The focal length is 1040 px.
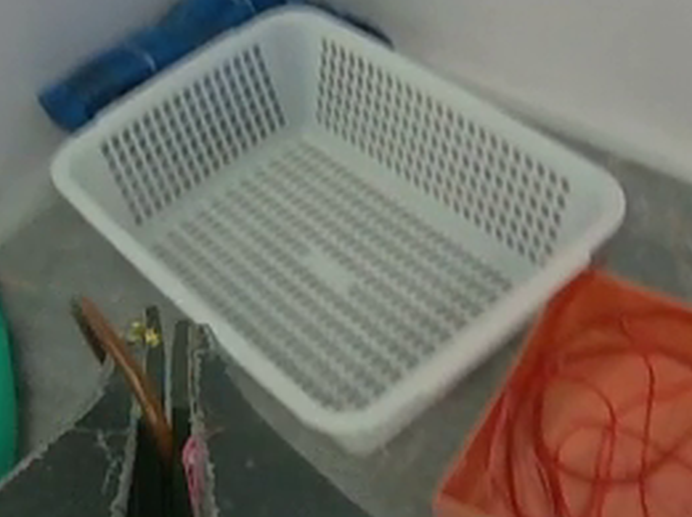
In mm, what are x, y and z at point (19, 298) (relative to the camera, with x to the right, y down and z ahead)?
(-265, 33, 820)

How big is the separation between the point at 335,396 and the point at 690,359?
0.231 m

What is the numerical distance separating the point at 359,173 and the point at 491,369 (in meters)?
0.212

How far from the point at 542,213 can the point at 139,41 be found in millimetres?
415

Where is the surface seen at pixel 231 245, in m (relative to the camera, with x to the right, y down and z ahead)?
(-0.093, -0.011, 0.831)

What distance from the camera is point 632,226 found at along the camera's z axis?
32.01 inches

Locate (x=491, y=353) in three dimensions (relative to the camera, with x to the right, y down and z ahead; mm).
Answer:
(98, 65, 746)

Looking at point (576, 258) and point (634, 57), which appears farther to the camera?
point (634, 57)

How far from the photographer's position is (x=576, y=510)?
0.665m

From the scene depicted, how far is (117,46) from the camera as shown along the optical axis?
0.951 meters

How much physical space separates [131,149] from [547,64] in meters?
0.353

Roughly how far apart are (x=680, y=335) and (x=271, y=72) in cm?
38.0

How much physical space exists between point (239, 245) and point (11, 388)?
21.2 centimetres

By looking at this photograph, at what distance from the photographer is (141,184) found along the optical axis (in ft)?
2.715

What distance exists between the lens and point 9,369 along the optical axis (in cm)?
74.0

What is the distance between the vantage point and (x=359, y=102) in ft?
2.782

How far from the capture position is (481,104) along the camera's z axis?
2.474ft

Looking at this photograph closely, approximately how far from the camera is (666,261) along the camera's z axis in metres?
0.790

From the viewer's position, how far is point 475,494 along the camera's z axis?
0.661 meters
